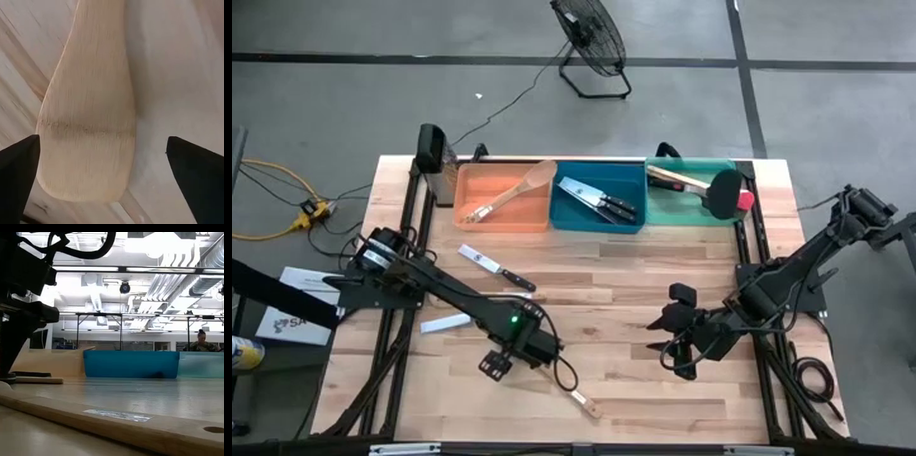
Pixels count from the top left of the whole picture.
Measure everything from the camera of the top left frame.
1. How much approach distance remains between the fingertips and the blade at pixel (88, 124)? Reply in plain English.
Roughly 10 mm.
2. how much to nudge the hand left or right for the blade at pixel (88, 124)
Reply in plain English.
I'd say 9 mm left.
3. What vertical jog, in the gripper frame, puts the fingertips in line with the blade at pixel (88, 124)? Reply in plain English.
Just 10 mm up.
